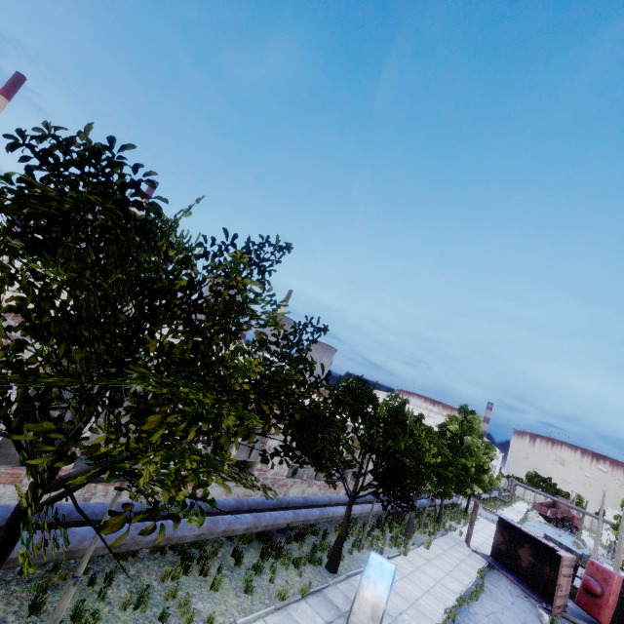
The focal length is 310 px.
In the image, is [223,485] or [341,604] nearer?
[223,485]

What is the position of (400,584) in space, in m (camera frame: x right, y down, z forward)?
(3.80, 11.74, 13.44)

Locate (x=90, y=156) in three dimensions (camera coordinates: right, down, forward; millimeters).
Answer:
(-3424, -2401, 4816)

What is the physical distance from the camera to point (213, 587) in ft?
28.6

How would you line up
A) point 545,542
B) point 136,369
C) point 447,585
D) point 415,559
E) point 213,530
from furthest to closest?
point 545,542 > point 415,559 > point 447,585 > point 213,530 > point 136,369

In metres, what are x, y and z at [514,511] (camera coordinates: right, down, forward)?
(39.33, 38.76, 60.66)

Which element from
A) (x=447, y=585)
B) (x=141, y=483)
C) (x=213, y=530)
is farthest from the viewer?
(x=447, y=585)

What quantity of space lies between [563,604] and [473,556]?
5.17 m

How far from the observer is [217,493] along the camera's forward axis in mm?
13703

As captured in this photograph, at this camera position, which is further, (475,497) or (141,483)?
(475,497)

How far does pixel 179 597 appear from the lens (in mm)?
8016

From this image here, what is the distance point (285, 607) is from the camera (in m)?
9.20

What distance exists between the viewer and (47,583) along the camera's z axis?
6.70m

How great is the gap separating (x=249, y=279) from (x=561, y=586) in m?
24.0

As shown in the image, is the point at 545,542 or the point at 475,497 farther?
the point at 475,497

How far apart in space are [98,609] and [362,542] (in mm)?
12100

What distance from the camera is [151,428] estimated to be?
3291mm

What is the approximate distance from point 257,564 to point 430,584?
965cm

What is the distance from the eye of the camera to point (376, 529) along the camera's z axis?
18.9 m

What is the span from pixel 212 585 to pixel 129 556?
2.39 m

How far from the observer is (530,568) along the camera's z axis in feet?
66.1

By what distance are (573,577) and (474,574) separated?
10.6 metres

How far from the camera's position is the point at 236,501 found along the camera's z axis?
1166cm
